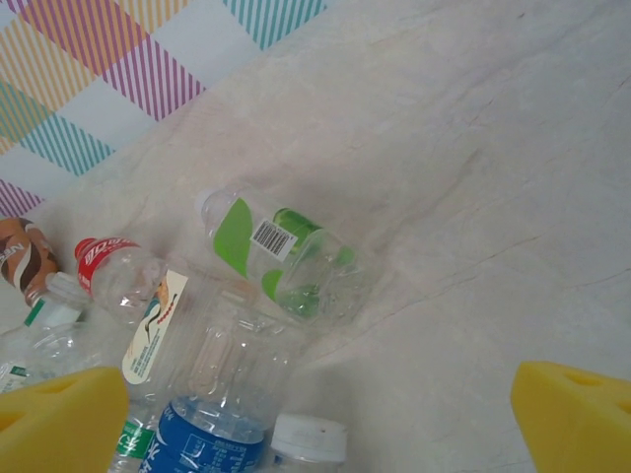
The green label near x=233, y=236 is how far from the spot at x=510, y=245? Tell me briefly. -> The distance from the spot at x=510, y=245 to the green label near x=233, y=236 is 16.9 cm.
Estimate depth: the green label near x=233, y=236. Tell me briefly. -> From the viewpoint of this photo, the green label near x=233, y=236 is 25.7 cm away.
What's the depth to the spot at x=244, y=455? Tell me briefly. -> Seen from the camera, the spot at x=244, y=455 lies at a depth of 21.4 cm.
